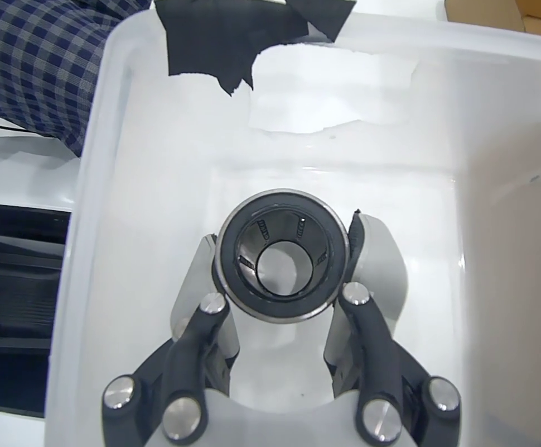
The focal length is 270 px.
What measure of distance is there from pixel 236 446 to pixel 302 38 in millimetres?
120

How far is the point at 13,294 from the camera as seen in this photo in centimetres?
47.3

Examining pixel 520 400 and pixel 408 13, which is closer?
pixel 520 400

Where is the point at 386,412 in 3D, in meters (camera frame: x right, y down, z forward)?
(0.025, 0.041, 0.053)

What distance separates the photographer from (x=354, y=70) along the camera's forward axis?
0.339ft

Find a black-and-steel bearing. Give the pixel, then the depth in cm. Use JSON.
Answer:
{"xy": [230, 256], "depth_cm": 10.8}

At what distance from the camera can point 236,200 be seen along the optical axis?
17.8 centimetres

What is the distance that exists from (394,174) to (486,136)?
2.23 inches

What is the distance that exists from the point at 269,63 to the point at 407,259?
5.38 inches

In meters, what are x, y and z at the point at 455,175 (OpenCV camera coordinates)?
(0.125, -0.033, 0.169)

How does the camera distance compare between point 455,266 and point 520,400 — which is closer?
point 520,400

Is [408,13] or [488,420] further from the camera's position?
[408,13]

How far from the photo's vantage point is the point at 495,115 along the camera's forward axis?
0.387 feet

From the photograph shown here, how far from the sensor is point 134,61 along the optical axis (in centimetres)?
10.1

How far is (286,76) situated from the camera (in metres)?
0.11

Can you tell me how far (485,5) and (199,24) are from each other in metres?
0.18

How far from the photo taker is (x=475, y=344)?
145 millimetres

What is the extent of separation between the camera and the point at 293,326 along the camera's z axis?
0.524ft
